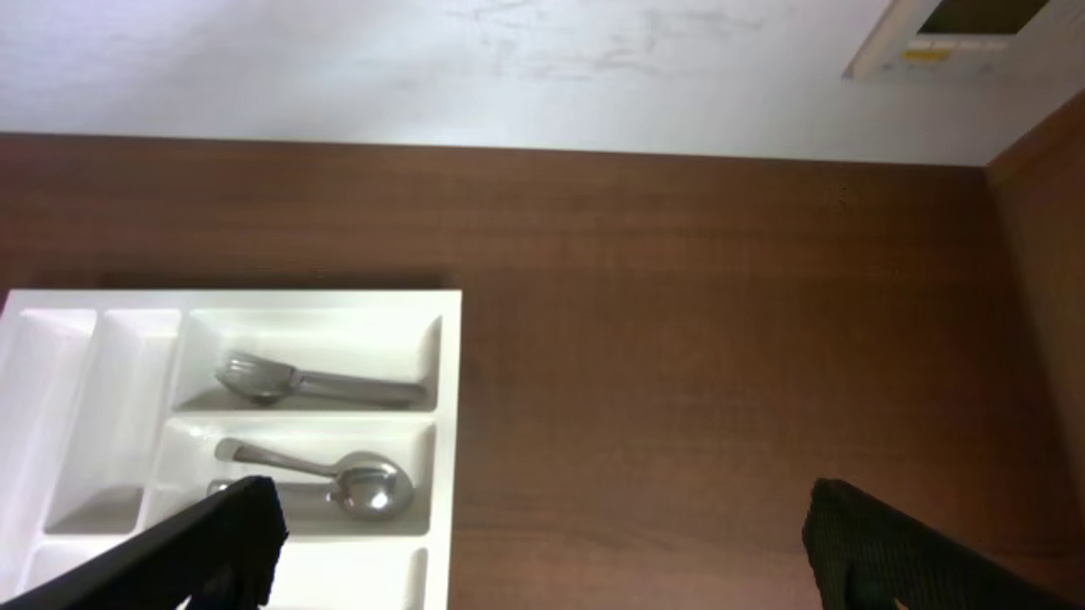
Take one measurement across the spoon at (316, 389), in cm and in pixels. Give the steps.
Physical span ≈ 18.9 cm
Edges: (215, 371), (405, 406)
Apparent span = √((405 − 215)² + (406 − 371)²) = 193 px
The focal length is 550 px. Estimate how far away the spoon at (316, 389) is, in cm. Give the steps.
Distance = focal length × physical span ÷ apparent span = 550 × 18.9 ÷ 193 = 53.9 cm
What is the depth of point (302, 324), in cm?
53.8
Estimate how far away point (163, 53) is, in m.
0.529
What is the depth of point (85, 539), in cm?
44.6
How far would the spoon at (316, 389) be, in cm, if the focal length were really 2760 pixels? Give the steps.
Distance = focal length × physical span ÷ apparent span = 2760 × 18.9 ÷ 193 = 270.3 cm
